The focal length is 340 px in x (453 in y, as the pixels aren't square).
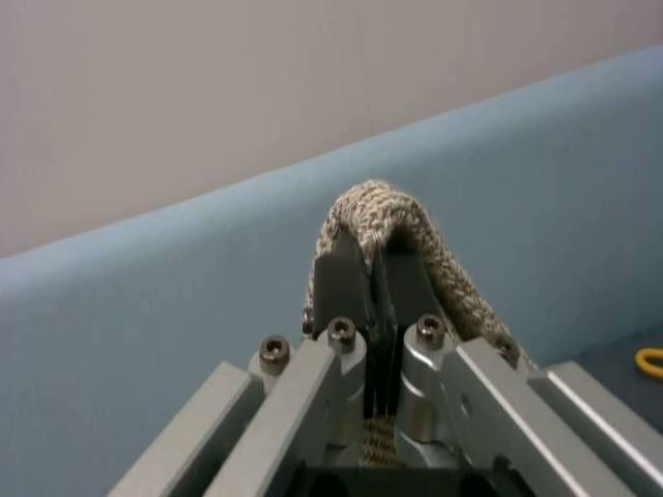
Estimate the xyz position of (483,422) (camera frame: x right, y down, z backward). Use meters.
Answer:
(0.034, 0.029, -0.074)

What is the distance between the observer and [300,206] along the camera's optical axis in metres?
0.537

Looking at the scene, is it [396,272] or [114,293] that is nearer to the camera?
[396,272]

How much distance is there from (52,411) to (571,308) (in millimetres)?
946

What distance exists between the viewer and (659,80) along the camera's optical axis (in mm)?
543

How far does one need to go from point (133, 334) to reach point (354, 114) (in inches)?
19.69

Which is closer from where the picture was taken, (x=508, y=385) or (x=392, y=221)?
(x=508, y=385)

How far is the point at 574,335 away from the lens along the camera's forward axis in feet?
2.081

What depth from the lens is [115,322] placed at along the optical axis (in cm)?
55.7

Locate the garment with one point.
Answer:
[445,258]

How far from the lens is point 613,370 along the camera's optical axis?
557 millimetres

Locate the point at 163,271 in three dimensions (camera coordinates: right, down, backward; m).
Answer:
(-0.270, 0.025, -0.546)

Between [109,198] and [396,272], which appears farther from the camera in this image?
[109,198]

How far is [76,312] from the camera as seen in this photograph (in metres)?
0.545

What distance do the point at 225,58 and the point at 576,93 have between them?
604 mm

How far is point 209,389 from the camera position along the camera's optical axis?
2.92 inches

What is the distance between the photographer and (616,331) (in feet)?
2.091

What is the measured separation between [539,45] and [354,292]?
75.6cm
